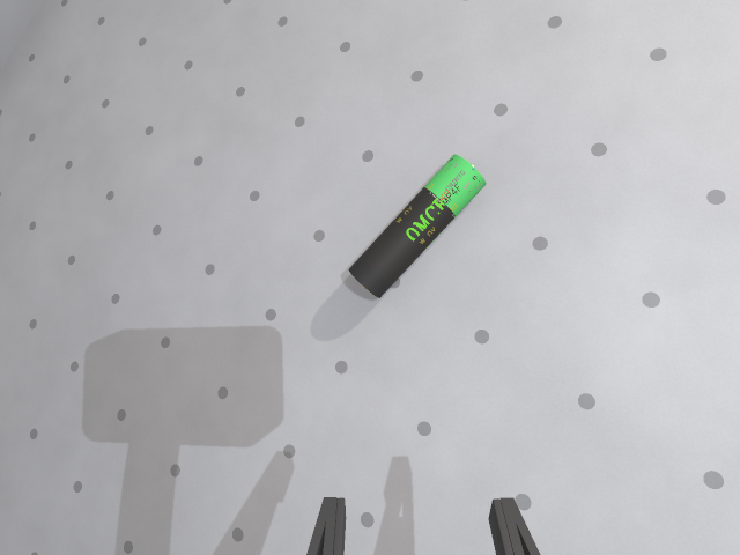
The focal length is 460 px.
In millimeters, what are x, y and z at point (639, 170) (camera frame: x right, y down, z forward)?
(104, -41, 178)

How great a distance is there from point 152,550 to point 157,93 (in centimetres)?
24.4

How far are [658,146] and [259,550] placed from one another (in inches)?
9.19

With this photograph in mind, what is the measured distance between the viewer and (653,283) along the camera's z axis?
0.170m

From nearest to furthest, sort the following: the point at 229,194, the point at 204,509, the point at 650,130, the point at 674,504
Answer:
1. the point at 674,504
2. the point at 650,130
3. the point at 204,509
4. the point at 229,194

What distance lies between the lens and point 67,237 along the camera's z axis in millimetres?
274

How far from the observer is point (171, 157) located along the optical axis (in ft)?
0.848

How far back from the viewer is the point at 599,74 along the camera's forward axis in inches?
7.47

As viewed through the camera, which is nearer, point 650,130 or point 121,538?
point 650,130

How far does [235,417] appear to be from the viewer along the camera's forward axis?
0.710 ft

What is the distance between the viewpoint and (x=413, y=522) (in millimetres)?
182

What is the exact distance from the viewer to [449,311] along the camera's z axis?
193 mm

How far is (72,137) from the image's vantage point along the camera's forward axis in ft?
0.947

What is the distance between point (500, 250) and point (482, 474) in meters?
0.088

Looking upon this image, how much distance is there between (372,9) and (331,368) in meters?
0.178

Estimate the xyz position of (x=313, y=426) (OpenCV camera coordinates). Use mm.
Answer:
(-25, 65, 203)

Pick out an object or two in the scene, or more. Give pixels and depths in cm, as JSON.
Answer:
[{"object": "battery", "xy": [417, 226], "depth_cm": 18.5}]

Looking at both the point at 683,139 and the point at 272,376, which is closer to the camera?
the point at 683,139
